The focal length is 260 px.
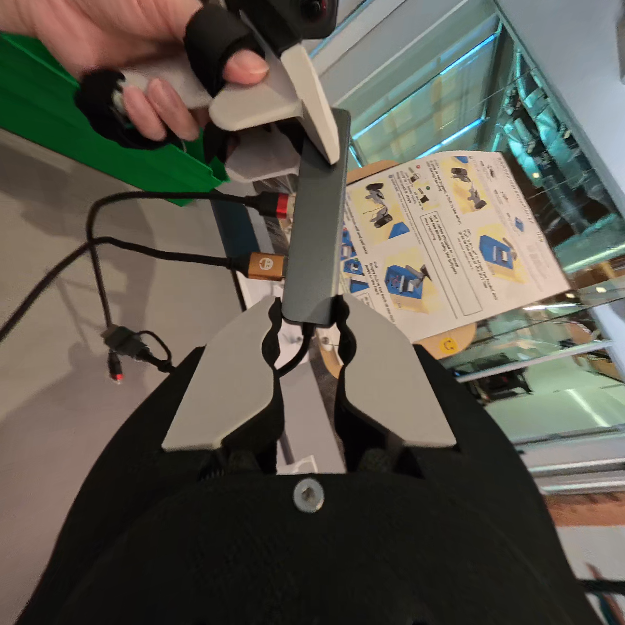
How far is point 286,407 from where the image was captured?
0.485 metres

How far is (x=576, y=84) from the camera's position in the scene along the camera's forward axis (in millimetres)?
2029

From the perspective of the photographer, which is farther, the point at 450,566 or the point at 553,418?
the point at 553,418

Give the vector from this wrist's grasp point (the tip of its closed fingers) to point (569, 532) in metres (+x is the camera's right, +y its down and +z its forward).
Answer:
(3.333, 2.858, 3.250)

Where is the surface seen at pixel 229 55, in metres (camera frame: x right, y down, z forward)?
(-0.042, -0.129, 0.132)

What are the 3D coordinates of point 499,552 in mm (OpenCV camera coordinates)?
(31, 39, 43)

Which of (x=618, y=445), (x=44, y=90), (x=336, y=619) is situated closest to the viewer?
(x=336, y=619)

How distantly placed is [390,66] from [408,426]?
12.704ft

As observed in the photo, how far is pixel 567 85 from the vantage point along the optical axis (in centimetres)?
205.4

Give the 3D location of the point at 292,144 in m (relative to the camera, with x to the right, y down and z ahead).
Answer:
(-0.014, -0.114, 0.178)

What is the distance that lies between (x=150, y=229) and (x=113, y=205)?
4.8 centimetres

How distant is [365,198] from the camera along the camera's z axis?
1.448 feet

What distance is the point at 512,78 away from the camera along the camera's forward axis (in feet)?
10.076

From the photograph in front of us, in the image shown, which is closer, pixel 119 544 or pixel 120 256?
pixel 119 544

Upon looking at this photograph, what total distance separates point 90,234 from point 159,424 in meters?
0.333

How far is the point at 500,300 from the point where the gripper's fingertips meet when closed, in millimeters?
376

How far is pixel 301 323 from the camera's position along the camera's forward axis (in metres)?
0.133

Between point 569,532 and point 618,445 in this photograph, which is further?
point 569,532

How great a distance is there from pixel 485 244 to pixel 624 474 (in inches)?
188.90

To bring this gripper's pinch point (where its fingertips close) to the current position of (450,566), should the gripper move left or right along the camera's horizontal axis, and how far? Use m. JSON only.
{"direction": "right", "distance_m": 0.023}

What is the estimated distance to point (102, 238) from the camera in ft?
0.995

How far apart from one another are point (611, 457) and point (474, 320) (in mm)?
4189

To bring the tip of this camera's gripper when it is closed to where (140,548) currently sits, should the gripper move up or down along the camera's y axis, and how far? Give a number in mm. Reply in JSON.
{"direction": "down", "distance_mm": 46}

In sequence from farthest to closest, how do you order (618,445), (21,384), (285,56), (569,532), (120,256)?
(569,532) > (618,445) > (120,256) > (21,384) > (285,56)

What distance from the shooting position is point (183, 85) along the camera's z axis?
157 mm

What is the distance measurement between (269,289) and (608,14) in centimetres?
344.7

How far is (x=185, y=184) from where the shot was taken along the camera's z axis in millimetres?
391
